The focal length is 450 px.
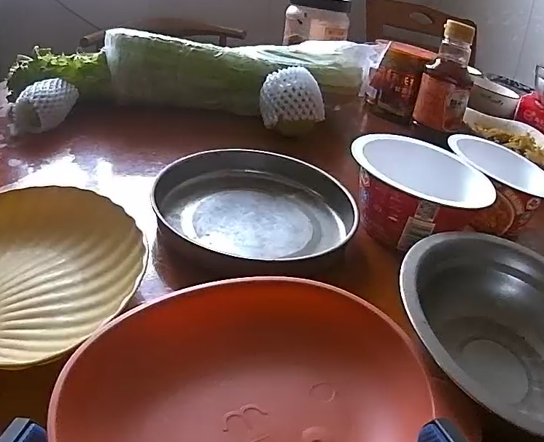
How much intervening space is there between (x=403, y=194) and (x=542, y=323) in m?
0.122

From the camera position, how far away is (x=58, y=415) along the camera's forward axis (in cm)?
13.5

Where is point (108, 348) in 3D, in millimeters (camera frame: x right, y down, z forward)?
(-67, 51, 169)

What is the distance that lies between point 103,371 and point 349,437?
10.7cm

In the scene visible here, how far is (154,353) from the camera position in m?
0.183

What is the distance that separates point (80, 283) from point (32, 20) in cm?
131.7

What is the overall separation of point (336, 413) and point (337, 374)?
0.021 meters

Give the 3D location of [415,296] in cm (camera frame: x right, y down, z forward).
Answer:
(6.6, 3.3, 19.7)

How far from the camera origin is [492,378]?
8.48 inches

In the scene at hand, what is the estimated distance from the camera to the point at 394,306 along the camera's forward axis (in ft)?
0.842

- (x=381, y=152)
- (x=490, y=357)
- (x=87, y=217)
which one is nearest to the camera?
(x=490, y=357)

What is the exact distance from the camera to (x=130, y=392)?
0.551 ft

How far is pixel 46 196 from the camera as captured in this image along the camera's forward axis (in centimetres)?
26.8

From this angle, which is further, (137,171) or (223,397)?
(137,171)

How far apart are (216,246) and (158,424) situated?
0.131 m

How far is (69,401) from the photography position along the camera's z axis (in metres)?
0.143

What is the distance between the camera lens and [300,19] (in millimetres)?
622

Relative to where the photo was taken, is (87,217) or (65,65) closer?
(87,217)

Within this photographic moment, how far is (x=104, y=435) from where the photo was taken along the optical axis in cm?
14.7

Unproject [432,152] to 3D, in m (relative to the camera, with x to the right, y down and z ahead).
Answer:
(0.129, -0.058, 0.344)

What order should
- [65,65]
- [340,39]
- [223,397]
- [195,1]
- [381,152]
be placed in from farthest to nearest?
[195,1] > [340,39] > [65,65] > [381,152] > [223,397]

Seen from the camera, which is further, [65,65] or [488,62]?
[488,62]

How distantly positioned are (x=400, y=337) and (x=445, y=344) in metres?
0.056
